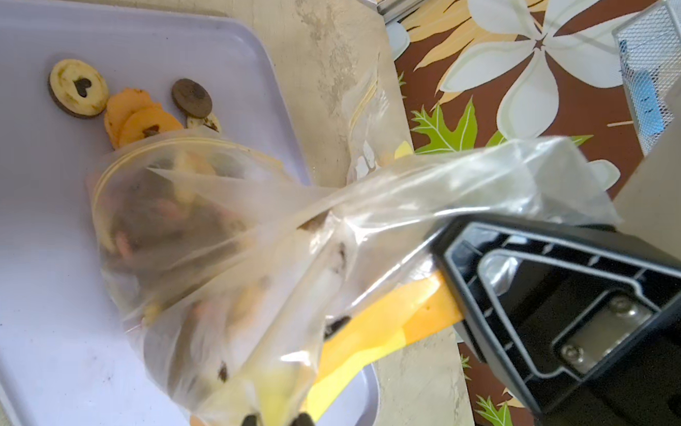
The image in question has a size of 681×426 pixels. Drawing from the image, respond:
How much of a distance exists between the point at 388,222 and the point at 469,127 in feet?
1.916

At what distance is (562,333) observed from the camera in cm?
13.7

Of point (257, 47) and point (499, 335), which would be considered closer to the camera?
point (499, 335)

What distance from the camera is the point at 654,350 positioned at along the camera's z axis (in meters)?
0.135

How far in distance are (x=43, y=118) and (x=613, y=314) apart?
0.877ft

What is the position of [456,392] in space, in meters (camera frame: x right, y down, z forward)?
(0.177, 0.269, 0.579)

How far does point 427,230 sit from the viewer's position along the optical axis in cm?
11.0

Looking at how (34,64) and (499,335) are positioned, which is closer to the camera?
(499,335)

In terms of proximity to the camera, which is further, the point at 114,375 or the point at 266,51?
the point at 266,51

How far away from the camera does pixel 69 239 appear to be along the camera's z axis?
0.166m

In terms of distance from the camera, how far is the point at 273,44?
35.9 centimetres

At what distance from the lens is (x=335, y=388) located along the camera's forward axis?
0.359ft

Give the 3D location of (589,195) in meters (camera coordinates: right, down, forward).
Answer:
(0.074, -0.004, 0.124)

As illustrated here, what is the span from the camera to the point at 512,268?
12.8 cm

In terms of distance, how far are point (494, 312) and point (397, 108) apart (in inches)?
19.72

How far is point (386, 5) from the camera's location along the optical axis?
2.158ft

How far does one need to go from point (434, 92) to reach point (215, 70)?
0.472 metres

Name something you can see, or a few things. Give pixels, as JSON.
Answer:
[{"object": "clear ziploc bag", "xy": [212, 264]}]
